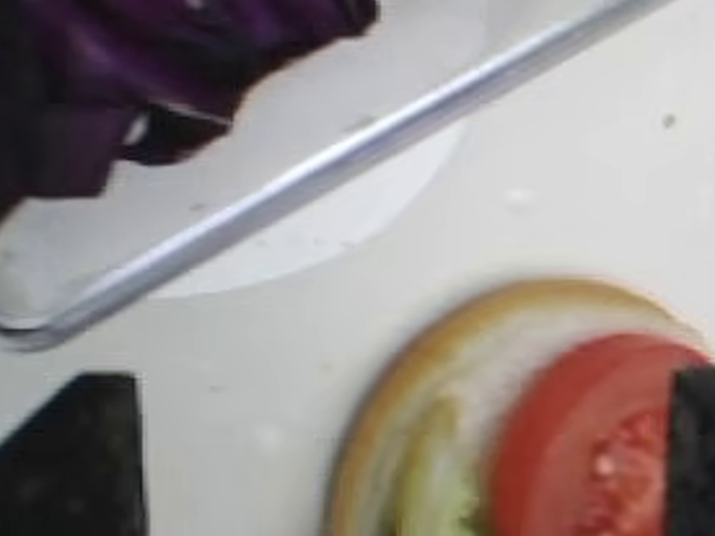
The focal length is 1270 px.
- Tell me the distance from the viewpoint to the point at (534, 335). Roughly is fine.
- ~24 cm
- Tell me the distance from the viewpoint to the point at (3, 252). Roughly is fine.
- ~20 cm
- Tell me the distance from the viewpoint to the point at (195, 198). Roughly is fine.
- ~22 cm
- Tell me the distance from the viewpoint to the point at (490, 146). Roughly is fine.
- ~24 cm
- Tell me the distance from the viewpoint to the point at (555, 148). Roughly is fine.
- ~24 cm
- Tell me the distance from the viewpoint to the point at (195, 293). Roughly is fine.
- ~22 cm
